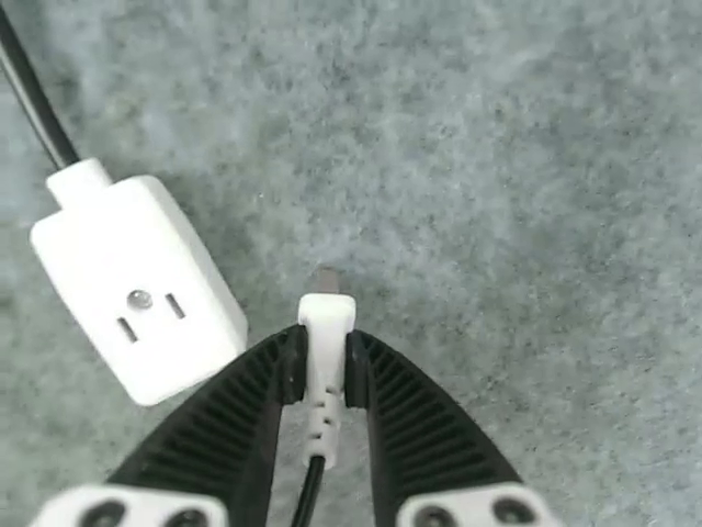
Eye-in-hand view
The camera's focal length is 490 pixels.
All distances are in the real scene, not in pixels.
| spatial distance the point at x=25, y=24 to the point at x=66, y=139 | 27 mm |
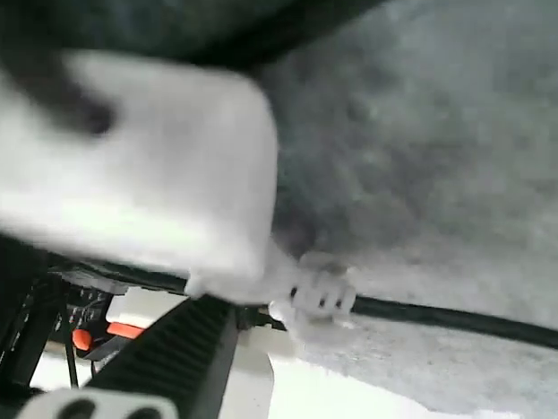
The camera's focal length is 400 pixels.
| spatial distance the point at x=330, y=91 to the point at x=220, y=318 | 67 mm |
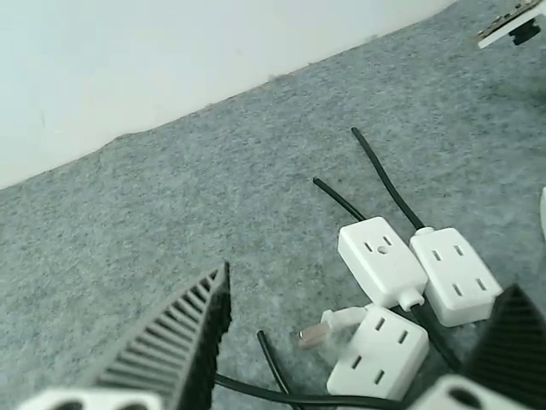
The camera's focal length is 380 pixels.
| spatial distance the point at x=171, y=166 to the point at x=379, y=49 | 242 mm |
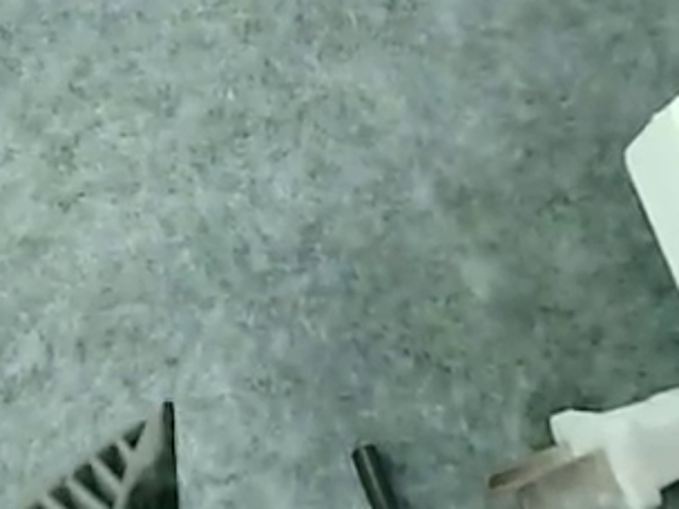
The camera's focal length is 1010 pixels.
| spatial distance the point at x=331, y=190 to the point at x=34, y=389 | 63 mm |
